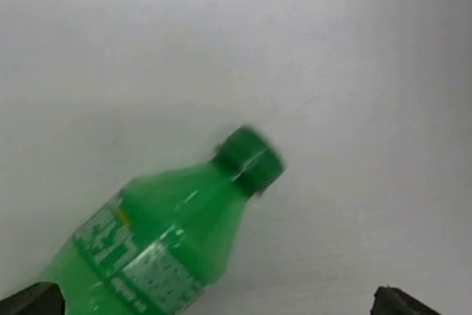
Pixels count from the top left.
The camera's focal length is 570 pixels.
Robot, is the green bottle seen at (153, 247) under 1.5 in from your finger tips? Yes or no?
No.
